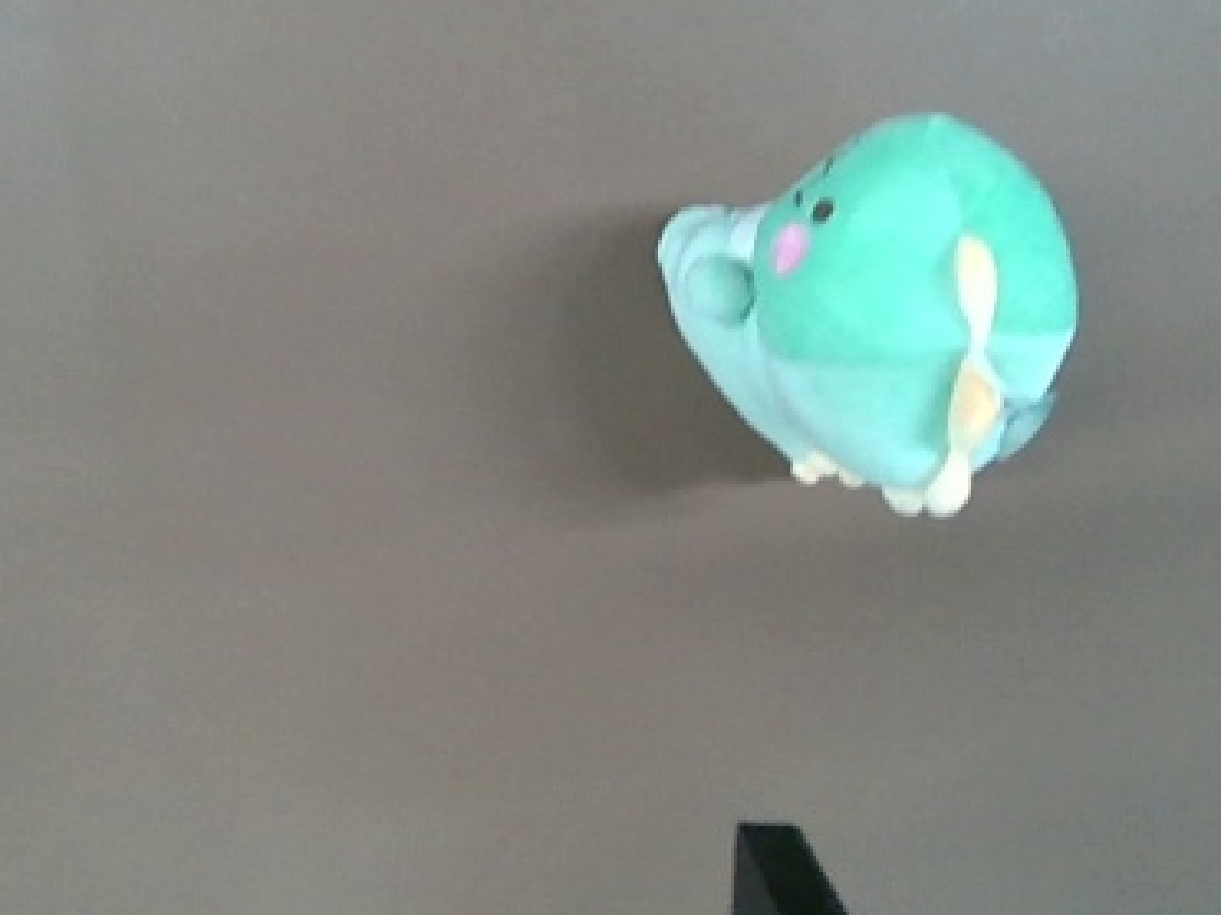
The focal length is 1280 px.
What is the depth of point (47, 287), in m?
0.561
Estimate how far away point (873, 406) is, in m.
0.412
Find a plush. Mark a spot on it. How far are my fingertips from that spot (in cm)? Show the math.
Where the fingertips would meet: pixel (371, 853), depth ≈ 16.4 cm
Plush: pixel (883, 317), depth ≈ 40.0 cm
Forward = object depth − fingertip depth = 40.0 − 16.4 = 23.6 cm
Right of the fingertips ≈ 14.5 cm
Down from the fingertips ≈ -8.3 cm
Total distance = √(forward² + right² + down²) = √(23.6² + 14.5² + (-8.3)²) = 28.9 cm
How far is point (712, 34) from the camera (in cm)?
55.1
